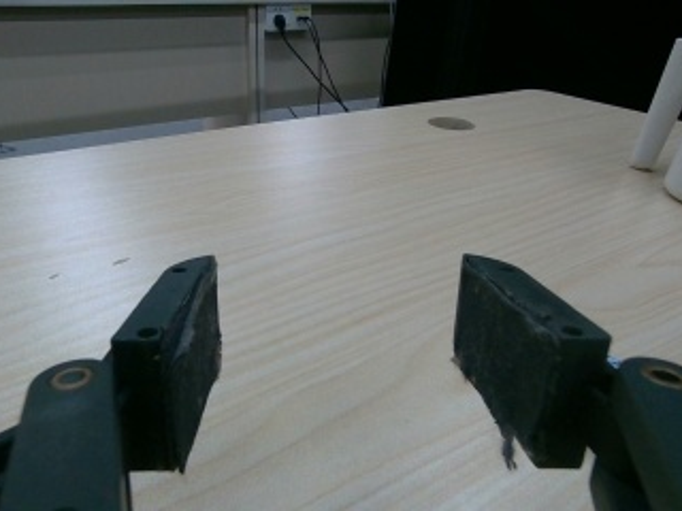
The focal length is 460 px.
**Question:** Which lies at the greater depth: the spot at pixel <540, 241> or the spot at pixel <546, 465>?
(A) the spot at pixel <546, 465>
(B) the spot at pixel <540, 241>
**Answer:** B

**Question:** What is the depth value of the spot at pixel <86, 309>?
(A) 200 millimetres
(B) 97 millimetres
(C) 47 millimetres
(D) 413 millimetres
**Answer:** A

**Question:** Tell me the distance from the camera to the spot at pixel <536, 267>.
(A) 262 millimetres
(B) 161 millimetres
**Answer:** A

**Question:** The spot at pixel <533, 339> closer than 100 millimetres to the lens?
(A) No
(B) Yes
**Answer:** B

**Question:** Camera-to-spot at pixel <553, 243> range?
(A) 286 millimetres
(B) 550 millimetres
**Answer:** A

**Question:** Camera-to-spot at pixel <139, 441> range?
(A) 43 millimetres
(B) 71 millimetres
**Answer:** B

